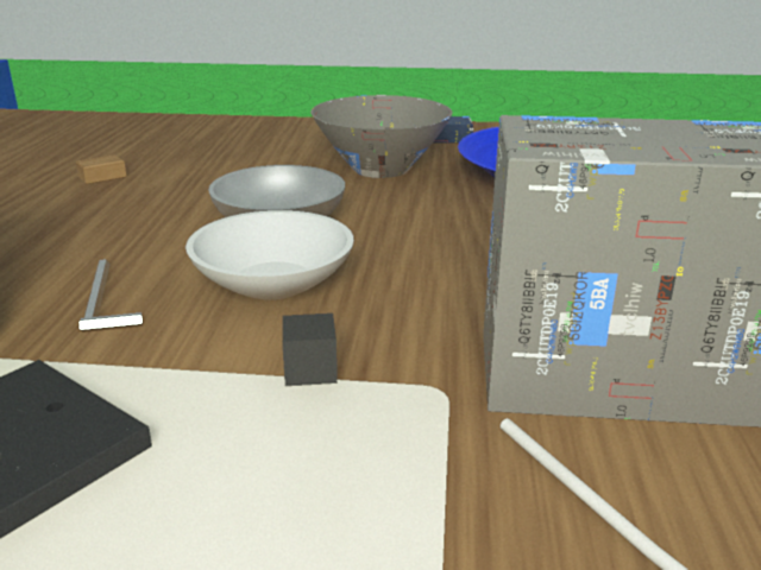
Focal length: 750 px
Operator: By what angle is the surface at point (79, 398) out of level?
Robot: 0°.
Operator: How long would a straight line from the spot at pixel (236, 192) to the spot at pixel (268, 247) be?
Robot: 9.4 cm.
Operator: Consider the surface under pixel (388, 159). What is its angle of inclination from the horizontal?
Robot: 53°.
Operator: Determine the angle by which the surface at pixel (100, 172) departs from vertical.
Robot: 1°.
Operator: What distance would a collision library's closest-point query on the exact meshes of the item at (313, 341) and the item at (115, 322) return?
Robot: 8.5 cm.
